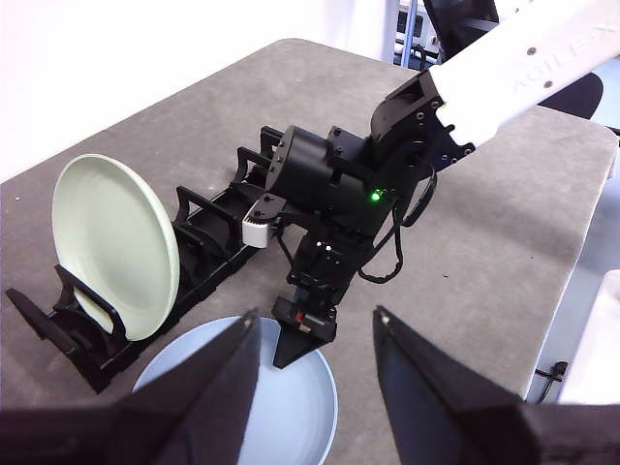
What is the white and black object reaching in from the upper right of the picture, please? A robot arm
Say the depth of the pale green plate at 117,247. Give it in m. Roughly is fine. 0.48
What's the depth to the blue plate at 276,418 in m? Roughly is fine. 0.43
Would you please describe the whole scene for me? A black and white robot arm reaches over a grey tabletop, with its gripper at a light blue plate. Beside it, a black rack holds a pale green plate upright. The dark, blurry fingers of another gripper show at the bottom of the picture.
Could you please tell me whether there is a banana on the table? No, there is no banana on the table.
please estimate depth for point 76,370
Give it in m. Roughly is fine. 0.48
